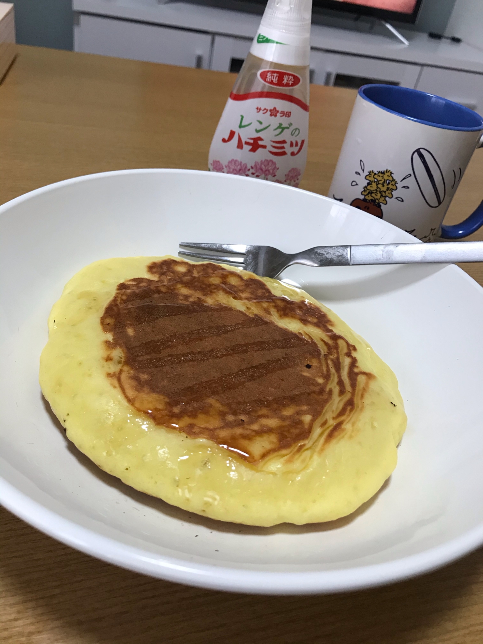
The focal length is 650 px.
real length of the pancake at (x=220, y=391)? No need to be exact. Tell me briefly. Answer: Roughly 5 inches.
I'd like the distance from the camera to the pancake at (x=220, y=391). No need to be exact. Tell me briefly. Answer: Estimated at 9 inches.
